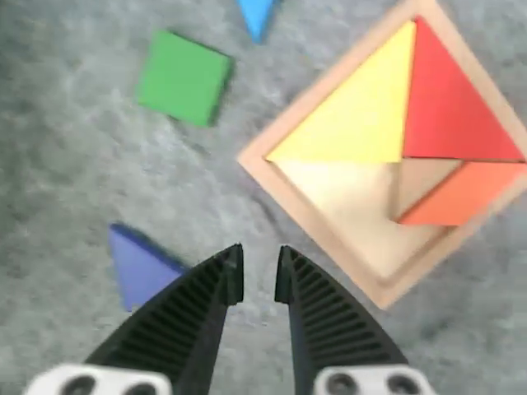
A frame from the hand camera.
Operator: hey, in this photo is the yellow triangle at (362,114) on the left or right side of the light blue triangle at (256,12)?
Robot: right
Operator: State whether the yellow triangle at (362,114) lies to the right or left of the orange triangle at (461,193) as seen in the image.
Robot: left
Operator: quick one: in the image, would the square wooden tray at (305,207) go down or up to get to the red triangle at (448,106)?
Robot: up
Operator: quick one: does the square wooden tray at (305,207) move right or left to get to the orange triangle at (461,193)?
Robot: right
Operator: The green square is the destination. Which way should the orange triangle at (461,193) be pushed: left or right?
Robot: left
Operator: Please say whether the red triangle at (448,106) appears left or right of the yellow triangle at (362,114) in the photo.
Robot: right
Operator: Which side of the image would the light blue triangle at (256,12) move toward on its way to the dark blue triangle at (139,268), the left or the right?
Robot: left
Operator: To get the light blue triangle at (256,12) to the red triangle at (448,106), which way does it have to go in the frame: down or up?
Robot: down
